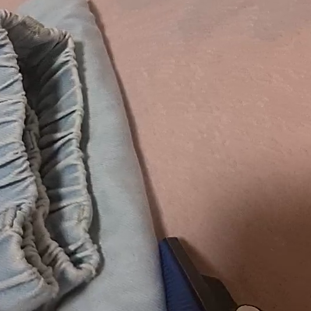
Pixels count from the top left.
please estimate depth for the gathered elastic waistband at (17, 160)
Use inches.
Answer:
It's 4.2 inches away.
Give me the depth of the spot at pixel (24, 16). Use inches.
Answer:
It's 4.8 inches away.
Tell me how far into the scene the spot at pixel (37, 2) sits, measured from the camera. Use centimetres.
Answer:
16.7 centimetres or so.
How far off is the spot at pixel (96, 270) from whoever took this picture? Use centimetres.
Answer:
Close to 10.5 centimetres.
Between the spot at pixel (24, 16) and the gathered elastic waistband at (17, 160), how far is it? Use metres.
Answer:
0.058 metres or so.
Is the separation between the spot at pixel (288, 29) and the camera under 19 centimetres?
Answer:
yes
